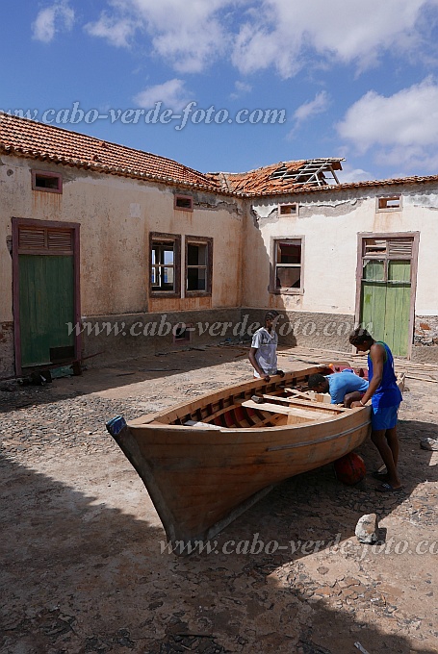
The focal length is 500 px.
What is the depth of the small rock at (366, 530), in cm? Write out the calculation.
Edge pixels: (366, 514), (366, 544)
Actual size ≈ 25.2 cm
Size in the image = 544 - 514 = 30 px
Depth = focal length * actual size / size in the image = 500 * 25.2 / 30 = 420.0 cm
